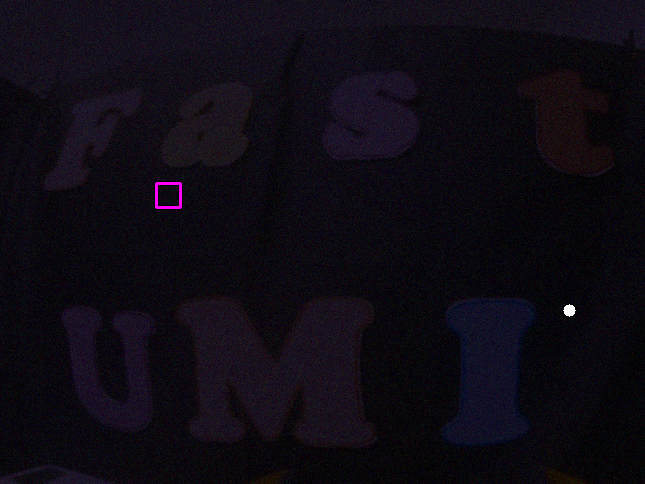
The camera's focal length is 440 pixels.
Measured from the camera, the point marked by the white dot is 65.1 centimetres away.
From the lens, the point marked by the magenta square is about 84.2 centimetres away.
